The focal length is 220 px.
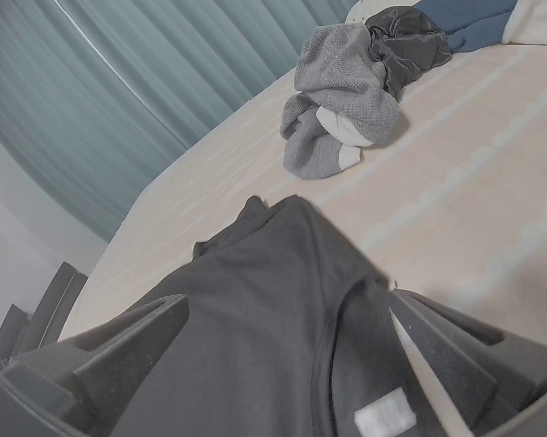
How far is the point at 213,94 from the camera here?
131.1 cm

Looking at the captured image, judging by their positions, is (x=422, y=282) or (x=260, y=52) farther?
(x=260, y=52)

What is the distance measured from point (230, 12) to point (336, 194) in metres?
1.444

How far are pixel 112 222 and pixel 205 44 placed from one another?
2.053 metres

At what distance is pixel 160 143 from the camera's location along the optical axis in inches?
60.91

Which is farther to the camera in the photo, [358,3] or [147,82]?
[147,82]

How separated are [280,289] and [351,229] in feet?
0.262

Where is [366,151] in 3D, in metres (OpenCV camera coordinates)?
(0.106, -0.074, 0.235)

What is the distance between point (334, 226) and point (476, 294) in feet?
0.410

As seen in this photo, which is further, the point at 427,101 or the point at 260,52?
the point at 260,52

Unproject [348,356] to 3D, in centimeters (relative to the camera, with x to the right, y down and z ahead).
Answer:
(4.5, 8.7, 12.5)

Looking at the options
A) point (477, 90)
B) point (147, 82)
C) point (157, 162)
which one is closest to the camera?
point (477, 90)

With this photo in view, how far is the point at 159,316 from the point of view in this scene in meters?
0.077

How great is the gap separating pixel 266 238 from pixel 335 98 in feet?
0.574

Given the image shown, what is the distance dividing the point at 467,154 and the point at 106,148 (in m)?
2.202

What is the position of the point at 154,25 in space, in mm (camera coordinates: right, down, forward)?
(-786, -1189, 993)

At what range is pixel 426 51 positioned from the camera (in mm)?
227

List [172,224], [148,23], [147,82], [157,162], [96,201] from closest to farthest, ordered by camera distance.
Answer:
[172,224] < [148,23] < [147,82] < [157,162] < [96,201]

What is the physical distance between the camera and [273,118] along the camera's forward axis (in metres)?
0.558

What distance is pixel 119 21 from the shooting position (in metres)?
0.937

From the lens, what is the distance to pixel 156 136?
1.508m

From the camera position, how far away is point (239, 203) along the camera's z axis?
356mm

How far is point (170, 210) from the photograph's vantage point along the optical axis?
61.4 centimetres
